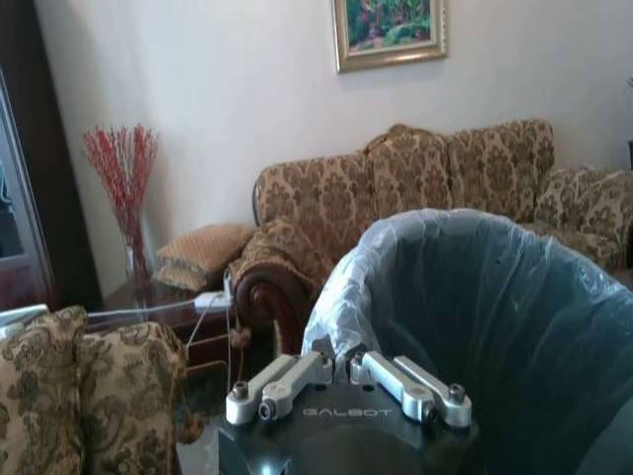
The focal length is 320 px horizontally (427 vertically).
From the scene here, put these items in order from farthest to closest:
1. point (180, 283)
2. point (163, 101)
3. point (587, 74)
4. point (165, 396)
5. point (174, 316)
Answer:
point (587, 74) → point (163, 101) → point (180, 283) → point (174, 316) → point (165, 396)

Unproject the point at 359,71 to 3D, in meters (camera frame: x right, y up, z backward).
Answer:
(0.273, 0.908, -2.306)

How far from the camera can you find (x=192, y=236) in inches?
75.23

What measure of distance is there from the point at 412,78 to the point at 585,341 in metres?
2.370

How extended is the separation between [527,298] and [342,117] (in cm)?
217.1

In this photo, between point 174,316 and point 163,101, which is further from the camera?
point 163,101

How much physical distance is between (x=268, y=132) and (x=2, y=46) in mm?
1427

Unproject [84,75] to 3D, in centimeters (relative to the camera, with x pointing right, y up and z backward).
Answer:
(-153.5, 79.9, -206.6)

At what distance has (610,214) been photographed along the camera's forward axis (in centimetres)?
172.5

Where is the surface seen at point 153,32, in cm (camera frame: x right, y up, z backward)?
(-109.5, 101.9, -208.5)

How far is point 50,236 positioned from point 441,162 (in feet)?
7.940

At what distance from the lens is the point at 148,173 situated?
85.95 inches

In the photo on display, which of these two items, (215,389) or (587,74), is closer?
(215,389)

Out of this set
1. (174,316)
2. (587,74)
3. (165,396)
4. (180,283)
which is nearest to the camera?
(165,396)

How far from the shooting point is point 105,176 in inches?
76.75

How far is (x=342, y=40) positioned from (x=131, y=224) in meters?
1.682

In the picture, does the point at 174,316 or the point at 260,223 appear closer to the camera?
the point at 174,316

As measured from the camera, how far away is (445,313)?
28.9 cm

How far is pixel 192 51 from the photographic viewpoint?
2.130 m

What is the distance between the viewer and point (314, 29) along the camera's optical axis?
2.215 m

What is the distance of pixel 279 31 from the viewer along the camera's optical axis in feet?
7.174

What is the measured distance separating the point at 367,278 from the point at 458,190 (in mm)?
2121

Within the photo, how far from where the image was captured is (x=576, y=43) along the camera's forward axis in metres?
2.473
